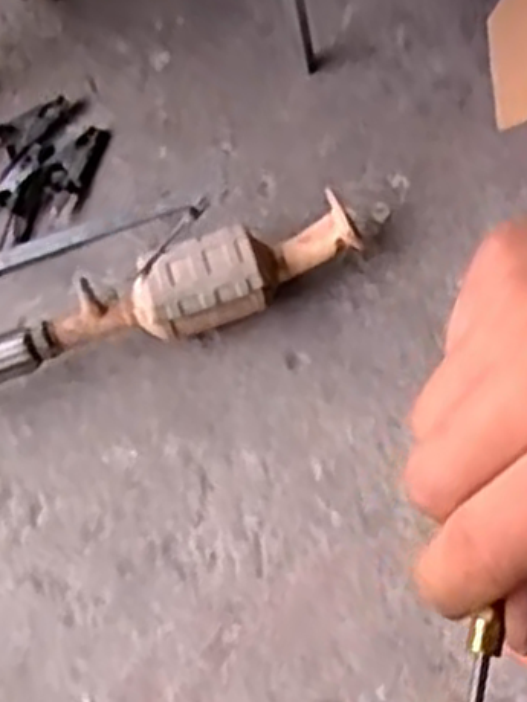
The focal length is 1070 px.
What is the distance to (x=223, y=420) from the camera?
1589 mm

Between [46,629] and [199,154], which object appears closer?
[46,629]

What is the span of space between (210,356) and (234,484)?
0.195 meters

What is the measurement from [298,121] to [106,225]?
357mm

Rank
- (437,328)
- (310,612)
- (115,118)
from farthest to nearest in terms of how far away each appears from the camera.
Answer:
1. (115,118)
2. (437,328)
3. (310,612)

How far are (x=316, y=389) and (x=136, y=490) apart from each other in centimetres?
28.4

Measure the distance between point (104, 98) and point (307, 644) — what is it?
96.4 cm

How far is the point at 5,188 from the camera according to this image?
1.765 metres

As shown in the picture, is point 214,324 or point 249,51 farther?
point 249,51

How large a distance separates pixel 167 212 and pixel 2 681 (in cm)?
68.8

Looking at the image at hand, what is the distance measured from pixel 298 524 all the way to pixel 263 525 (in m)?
0.048

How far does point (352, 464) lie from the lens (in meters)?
1.544

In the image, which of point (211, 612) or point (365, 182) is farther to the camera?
point (365, 182)

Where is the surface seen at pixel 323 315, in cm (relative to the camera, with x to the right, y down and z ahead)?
(9.1, -5.5, 164.1)

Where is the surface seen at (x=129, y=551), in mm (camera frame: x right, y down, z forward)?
(-175, 263, 1547)

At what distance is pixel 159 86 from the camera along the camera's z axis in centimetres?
185.9

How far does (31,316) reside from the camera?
1.748 meters

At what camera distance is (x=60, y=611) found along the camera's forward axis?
1.529 m

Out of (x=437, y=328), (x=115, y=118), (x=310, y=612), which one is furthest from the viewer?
(x=115, y=118)

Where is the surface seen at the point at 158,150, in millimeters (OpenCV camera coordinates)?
(-179, -340, 1815)

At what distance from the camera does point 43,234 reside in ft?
5.807

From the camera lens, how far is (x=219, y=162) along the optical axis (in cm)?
178.7

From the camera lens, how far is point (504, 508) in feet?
0.806
